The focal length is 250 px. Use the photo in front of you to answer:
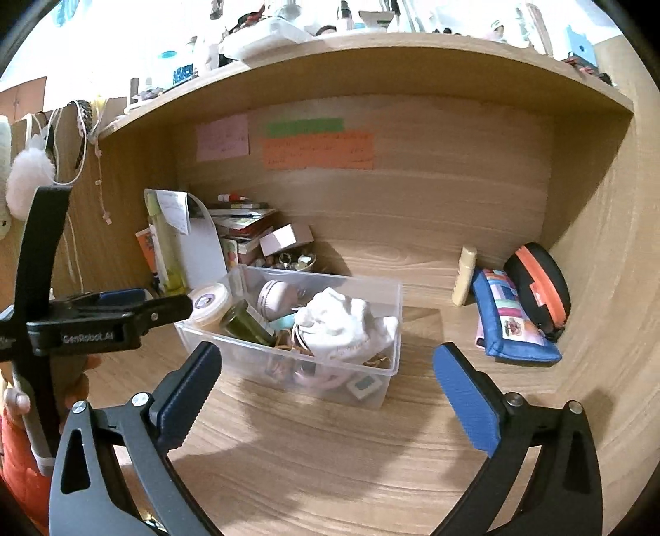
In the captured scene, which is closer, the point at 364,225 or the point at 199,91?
the point at 199,91

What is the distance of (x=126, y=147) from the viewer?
0.355 m

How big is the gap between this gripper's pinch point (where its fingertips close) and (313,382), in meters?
0.142

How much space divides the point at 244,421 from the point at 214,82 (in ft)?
1.204

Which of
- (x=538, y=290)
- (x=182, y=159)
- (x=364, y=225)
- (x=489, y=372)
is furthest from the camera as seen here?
(x=182, y=159)

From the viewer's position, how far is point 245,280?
1.338ft

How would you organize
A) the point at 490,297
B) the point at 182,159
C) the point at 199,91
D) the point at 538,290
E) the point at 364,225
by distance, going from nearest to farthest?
1. the point at 199,91
2. the point at 538,290
3. the point at 490,297
4. the point at 364,225
5. the point at 182,159

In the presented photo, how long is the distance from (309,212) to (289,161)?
10.2 centimetres

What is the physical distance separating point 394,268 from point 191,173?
0.502 m

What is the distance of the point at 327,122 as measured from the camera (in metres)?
0.375

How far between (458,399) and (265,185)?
0.478 m

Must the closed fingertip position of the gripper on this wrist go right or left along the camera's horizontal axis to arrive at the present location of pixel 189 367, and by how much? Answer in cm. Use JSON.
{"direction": "left", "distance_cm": 5.2}

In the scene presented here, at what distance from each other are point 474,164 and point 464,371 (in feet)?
1.231

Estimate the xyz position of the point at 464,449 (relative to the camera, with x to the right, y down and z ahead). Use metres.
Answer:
(0.142, 0.179, 0.186)

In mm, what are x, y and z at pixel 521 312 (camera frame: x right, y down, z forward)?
(266, 52, 270)

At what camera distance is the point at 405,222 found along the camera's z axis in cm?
41.7

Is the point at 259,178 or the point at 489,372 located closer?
the point at 489,372

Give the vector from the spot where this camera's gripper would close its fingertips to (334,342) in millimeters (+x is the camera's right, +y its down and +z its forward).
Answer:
(6, 27, 107)

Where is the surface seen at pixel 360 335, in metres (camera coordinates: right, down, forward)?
(0.031, 0.055, 0.225)

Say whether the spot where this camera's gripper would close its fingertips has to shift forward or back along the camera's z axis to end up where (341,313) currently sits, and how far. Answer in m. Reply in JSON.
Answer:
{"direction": "forward", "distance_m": 0.103}

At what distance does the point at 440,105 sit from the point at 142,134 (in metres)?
0.584

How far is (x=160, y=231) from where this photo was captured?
1.311ft

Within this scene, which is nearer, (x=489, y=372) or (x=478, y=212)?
(x=489, y=372)

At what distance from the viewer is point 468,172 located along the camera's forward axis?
0.338 meters

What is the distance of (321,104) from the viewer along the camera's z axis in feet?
1.182

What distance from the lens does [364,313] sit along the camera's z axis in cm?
24.0

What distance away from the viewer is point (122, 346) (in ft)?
0.316
